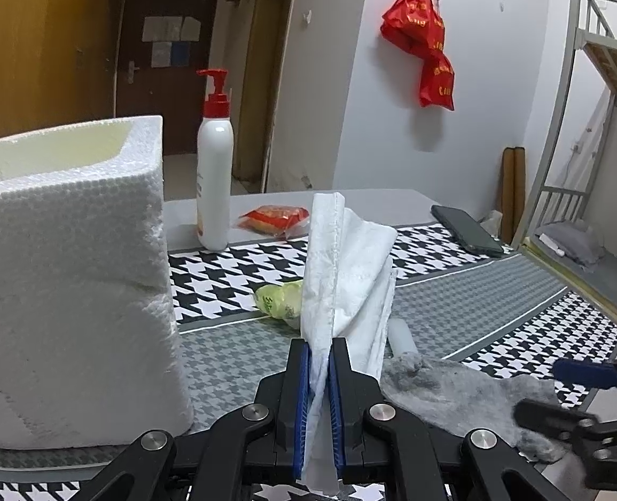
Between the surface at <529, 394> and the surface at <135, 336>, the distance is 1.0 feet.
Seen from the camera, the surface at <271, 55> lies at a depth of 7.8 feet.
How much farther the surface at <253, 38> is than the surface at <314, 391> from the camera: 7.1 feet.
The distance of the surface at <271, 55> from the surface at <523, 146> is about 6.9 feet.
